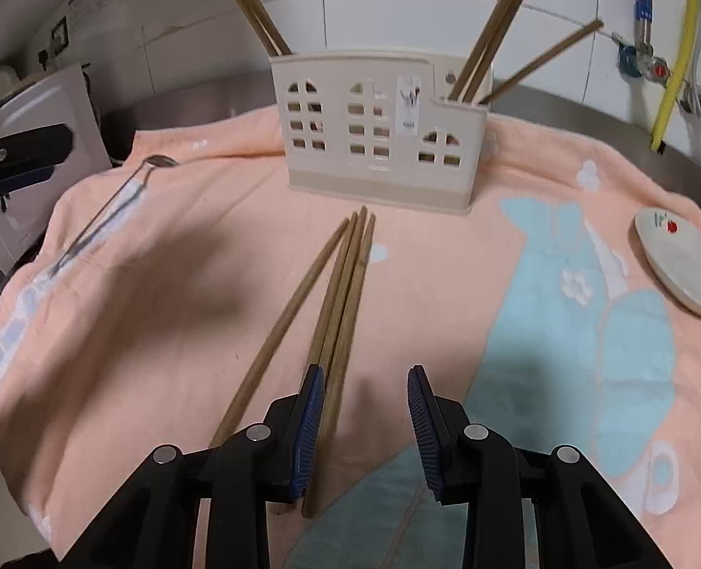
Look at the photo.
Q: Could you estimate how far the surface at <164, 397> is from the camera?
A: 165 mm
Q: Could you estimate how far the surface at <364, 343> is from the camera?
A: 189 mm
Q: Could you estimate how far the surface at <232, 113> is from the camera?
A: 389 mm
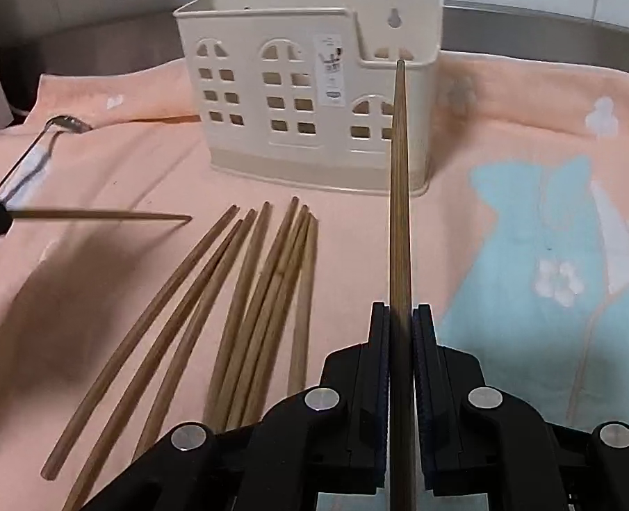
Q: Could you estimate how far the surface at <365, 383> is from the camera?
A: 85 mm
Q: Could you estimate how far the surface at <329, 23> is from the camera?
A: 234 mm
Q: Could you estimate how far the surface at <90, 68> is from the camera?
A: 474 mm
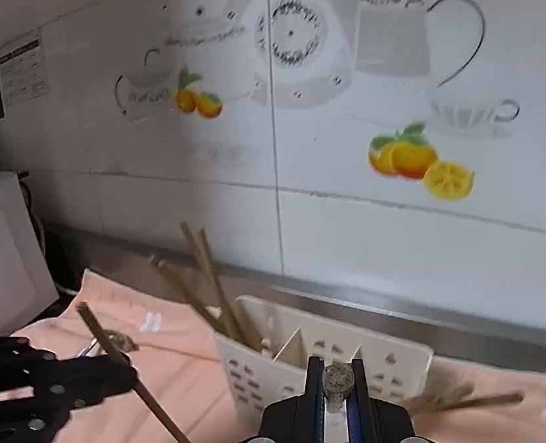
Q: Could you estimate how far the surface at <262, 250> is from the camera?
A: 481 mm
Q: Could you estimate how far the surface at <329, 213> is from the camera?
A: 416 mm
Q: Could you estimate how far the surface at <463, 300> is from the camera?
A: 381 mm
